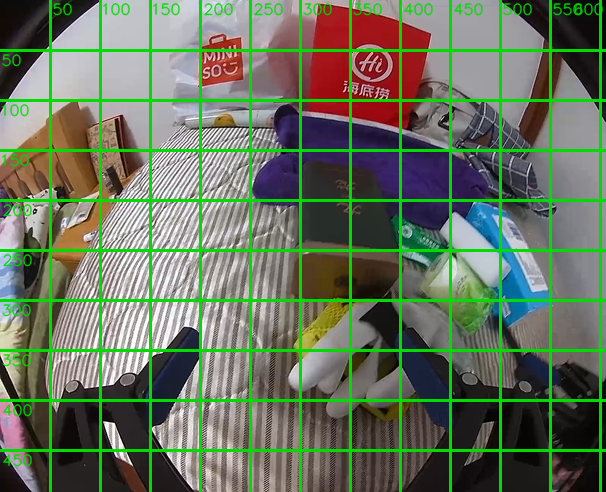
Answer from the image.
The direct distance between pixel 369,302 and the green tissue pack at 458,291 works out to 0.105 meters.
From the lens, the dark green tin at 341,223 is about 0.167 meters away.
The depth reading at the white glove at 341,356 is 0.129 meters.
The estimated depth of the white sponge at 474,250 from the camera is 0.176 meters.
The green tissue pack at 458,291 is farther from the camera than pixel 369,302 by 0.028 meters.
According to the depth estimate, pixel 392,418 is 0.134 meters from the camera.
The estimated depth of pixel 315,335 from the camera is 0.160 meters.
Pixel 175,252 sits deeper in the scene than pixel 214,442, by 0.091 meters.
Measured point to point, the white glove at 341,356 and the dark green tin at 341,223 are 0.092 meters apart.
